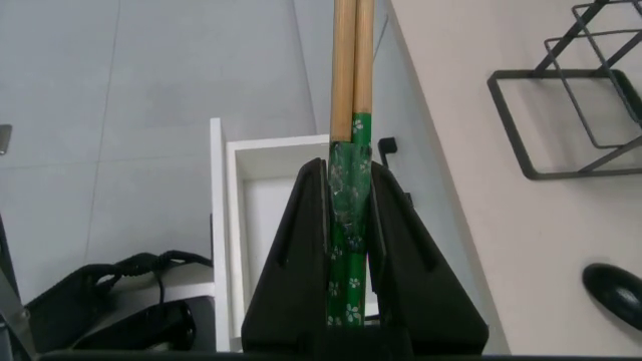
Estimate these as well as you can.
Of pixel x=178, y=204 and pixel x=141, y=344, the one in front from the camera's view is pixel x=141, y=344.
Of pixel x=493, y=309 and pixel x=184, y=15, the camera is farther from pixel x=184, y=15.
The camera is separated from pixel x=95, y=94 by 120.4 cm.
